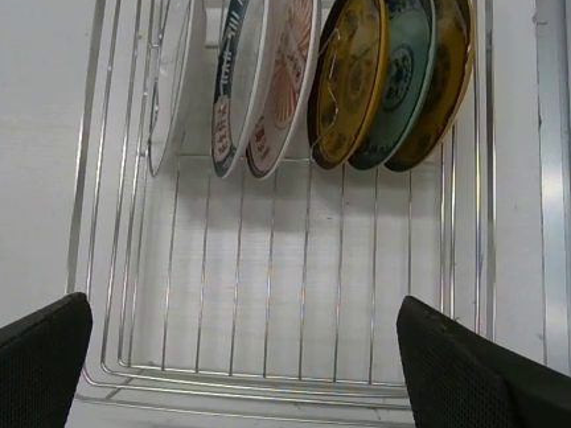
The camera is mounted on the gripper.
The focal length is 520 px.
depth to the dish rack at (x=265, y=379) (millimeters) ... 457
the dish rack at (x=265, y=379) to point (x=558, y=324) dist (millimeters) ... 273
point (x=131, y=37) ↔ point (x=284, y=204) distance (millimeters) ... 235
